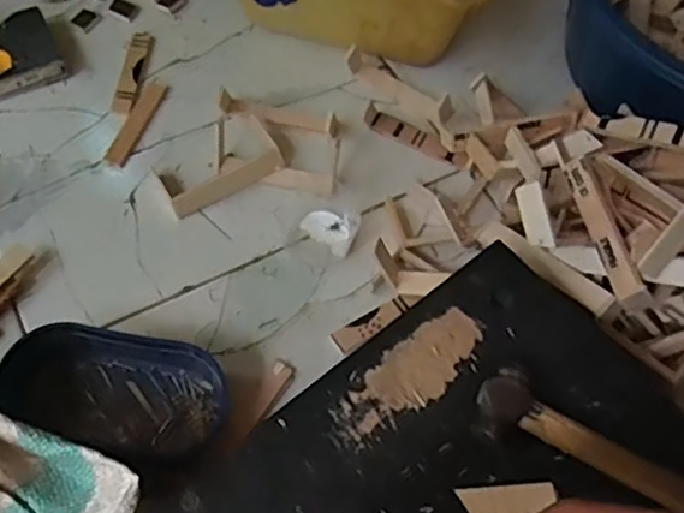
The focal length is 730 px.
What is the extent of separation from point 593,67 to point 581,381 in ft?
1.160

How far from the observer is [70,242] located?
59.6cm

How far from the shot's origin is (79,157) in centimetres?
63.8

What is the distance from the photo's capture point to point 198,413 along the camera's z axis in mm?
531

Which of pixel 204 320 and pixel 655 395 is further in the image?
pixel 204 320

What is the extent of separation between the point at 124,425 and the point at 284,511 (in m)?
0.187

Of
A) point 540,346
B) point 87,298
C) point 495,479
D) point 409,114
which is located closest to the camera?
point 495,479

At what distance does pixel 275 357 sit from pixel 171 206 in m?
0.163

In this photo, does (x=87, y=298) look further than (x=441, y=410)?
Yes

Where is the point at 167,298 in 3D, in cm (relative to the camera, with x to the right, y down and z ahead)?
(-13.9, 3.4, 58.0)

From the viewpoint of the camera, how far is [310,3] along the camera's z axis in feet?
2.167

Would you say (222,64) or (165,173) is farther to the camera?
(222,64)

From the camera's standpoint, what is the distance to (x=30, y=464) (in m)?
0.430

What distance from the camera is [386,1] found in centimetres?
61.8

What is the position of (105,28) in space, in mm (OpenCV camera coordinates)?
(-229, -221, 702)

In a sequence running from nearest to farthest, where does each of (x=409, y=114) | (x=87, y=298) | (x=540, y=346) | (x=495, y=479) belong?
(x=495, y=479)
(x=540, y=346)
(x=87, y=298)
(x=409, y=114)

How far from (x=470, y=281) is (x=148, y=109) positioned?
14.21 inches

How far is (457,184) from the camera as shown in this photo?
26.14 inches

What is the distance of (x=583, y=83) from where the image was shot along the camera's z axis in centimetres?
69.6

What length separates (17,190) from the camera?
618 millimetres

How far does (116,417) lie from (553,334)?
31.0 cm

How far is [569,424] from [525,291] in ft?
0.304

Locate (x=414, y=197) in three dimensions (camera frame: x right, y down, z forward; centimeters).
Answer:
(6.3, -5.1, 64.2)
